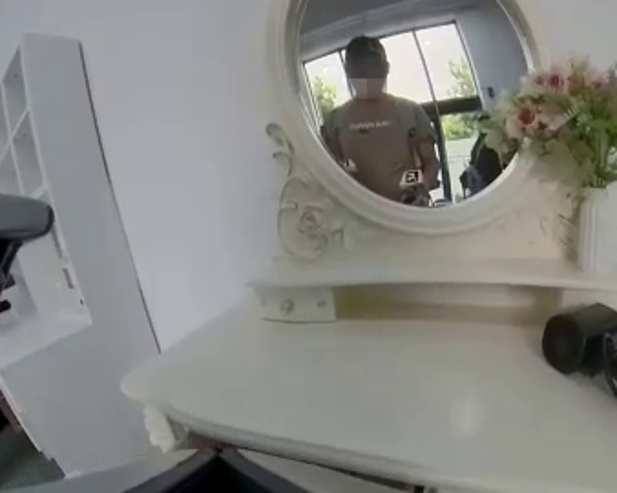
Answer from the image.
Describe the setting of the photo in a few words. Indoors, in a room with pale walls
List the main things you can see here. A cream dressing table with an ornate mirror, a vase of pink flowers, a black object at the right, a white shelf unit, and a person in a cap reflected in the mirror.
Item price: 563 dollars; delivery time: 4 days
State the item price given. 563 dollars
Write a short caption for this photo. White vanity table with a round mirror
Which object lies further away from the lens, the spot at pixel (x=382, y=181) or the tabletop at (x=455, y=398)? The spot at pixel (x=382, y=181).
